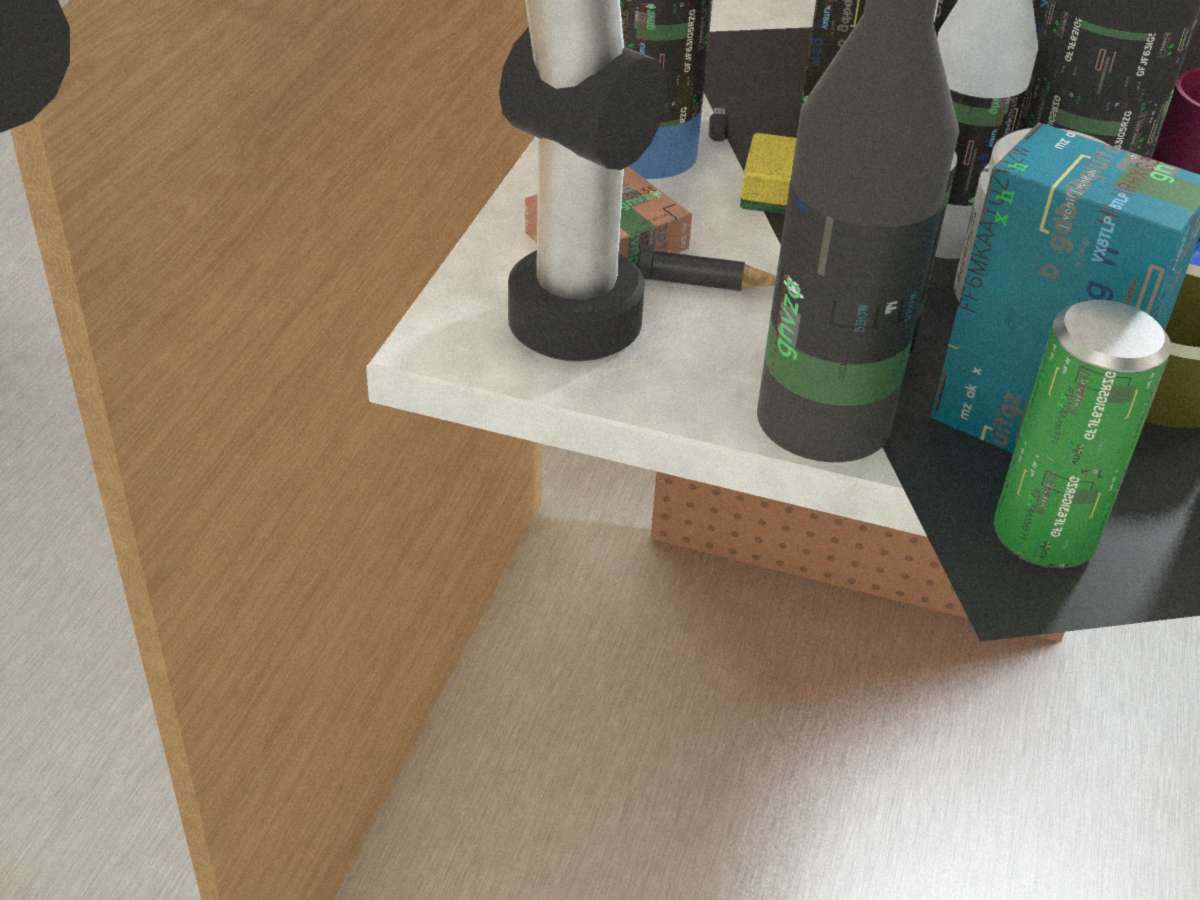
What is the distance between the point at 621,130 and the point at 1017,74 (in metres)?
0.27

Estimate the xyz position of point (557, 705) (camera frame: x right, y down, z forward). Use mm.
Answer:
(-53, 320, 1825)

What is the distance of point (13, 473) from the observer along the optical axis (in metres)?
2.10

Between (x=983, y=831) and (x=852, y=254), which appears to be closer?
(x=852, y=254)

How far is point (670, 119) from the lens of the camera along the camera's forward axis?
985 millimetres

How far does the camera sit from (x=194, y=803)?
119.9 centimetres

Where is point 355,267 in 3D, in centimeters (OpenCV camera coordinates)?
(-21.1, -15.7, 125.5)

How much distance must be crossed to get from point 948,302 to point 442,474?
0.82 meters

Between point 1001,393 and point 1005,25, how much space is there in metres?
0.23

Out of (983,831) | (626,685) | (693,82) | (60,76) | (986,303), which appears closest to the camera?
(60,76)

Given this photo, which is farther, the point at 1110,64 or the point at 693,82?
the point at 693,82

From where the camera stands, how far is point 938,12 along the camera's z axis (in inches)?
40.10

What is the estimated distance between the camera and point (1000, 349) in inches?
30.45

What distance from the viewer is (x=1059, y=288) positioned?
0.73 m

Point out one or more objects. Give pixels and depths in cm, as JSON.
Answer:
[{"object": "marker", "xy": [701, 271], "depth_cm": 90.3}, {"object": "box", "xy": [1056, 258], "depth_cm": 72.6}]

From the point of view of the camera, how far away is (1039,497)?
710 millimetres

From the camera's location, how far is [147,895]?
160.1cm

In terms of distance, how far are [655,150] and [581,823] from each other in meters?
0.95
